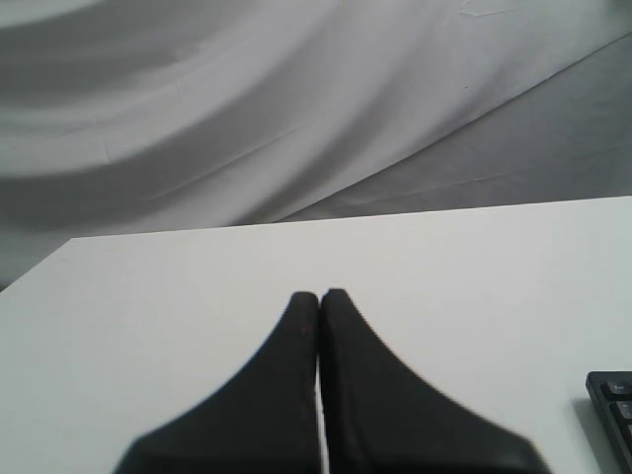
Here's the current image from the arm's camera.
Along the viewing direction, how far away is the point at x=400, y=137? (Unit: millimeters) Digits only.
1145
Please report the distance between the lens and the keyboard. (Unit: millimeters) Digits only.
295
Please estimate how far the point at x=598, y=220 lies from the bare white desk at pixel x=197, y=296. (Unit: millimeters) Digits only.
451
